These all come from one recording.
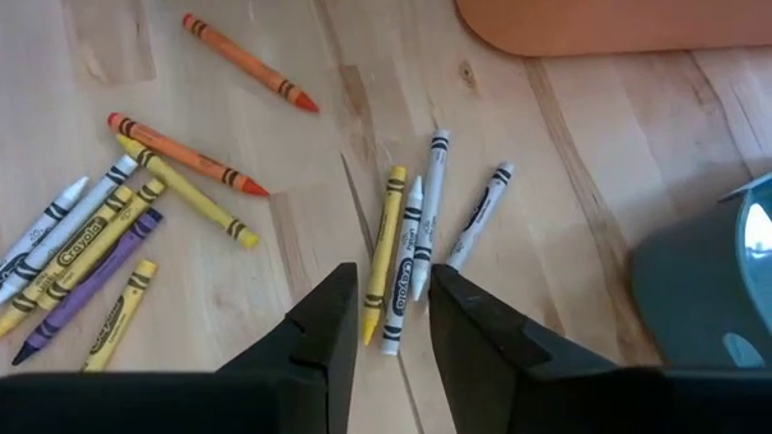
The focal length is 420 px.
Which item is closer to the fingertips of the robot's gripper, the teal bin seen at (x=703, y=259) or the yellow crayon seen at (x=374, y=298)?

yellow crayon

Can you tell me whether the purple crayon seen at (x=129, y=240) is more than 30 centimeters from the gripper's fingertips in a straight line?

No

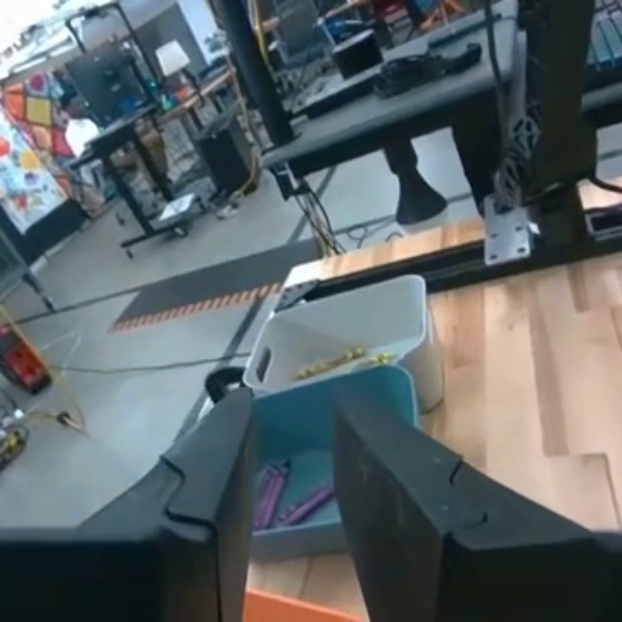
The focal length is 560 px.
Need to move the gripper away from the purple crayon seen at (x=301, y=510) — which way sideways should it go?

left

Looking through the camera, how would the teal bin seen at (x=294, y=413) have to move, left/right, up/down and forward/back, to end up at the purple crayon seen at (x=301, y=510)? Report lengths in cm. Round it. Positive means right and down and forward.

(0, 8, -4)

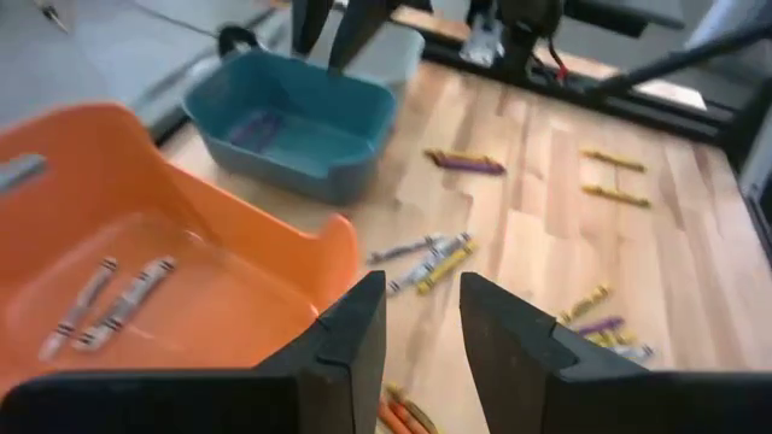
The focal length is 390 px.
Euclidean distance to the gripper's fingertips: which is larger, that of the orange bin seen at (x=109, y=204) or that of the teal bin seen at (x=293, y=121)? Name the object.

teal bin

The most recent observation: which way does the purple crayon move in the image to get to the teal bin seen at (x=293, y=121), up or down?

up

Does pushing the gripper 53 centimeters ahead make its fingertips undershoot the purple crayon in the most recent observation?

No

